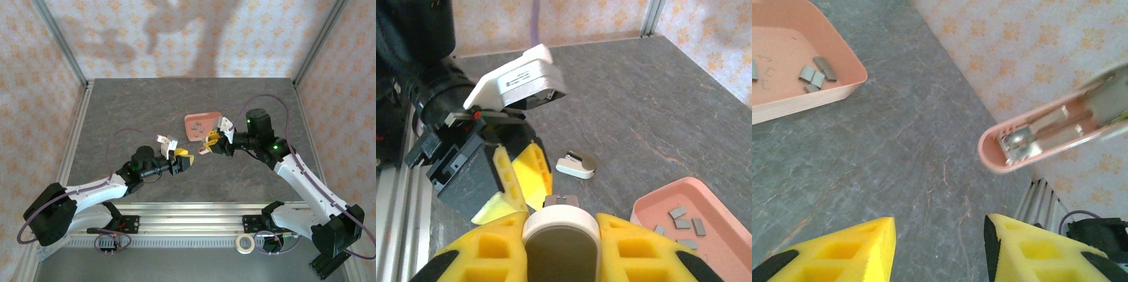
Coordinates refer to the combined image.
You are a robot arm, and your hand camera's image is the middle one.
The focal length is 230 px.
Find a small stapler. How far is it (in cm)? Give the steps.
Location: (561, 234)
Opposite edges: (522, 238), (601, 238)
Size in the image = 601 - 522 = 79 px
True size ~ 2.5 cm
Distance from the camera = focal length * true size / size in the image = 230 * 2.5 / 79 = 7.3 cm
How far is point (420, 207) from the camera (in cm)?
35.0
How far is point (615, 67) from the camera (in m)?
0.63
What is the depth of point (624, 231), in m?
0.07
